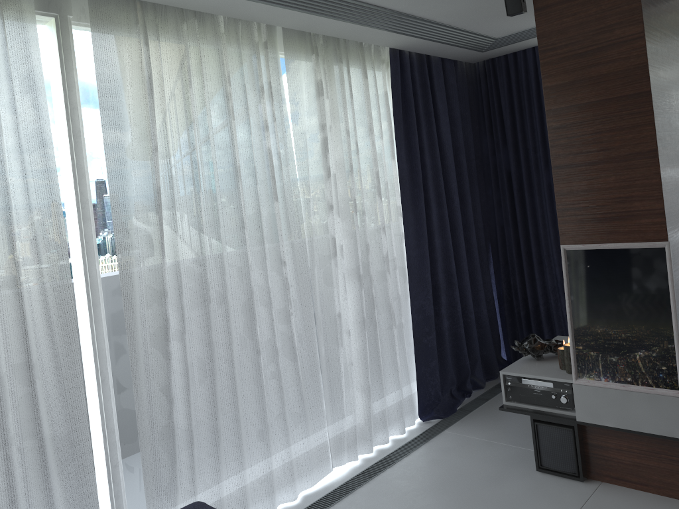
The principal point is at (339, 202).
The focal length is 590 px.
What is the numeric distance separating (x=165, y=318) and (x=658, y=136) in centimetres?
238

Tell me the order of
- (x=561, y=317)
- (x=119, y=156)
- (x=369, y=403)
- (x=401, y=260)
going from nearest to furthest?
(x=119, y=156) < (x=369, y=403) < (x=401, y=260) < (x=561, y=317)

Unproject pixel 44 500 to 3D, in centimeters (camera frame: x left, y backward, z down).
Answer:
(113, -225, 114)

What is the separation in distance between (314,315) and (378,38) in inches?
70.4

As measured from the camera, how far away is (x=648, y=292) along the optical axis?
2.72 meters

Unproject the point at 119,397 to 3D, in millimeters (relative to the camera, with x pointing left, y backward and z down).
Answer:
(1009, -2688, 899)

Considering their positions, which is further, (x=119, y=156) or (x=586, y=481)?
(x=586, y=481)

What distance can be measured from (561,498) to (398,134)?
92.0 inches

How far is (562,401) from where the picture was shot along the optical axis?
120 inches

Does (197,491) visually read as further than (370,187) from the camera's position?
No

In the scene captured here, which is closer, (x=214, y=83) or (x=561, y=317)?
(x=214, y=83)

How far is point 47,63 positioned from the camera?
2.51 meters

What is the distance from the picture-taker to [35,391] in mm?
2231

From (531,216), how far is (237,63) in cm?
265

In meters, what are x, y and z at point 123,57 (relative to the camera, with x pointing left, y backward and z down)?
(0.97, -2.62, -0.65)

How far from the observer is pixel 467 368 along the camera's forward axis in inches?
171

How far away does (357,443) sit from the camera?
3.47 m

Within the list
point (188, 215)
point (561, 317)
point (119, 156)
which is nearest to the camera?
point (119, 156)

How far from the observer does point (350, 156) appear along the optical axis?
360 centimetres

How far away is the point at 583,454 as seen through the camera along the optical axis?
298 centimetres

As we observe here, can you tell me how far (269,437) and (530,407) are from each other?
4.62 ft

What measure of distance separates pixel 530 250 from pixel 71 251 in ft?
11.2

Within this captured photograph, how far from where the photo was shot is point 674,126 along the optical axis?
291 centimetres
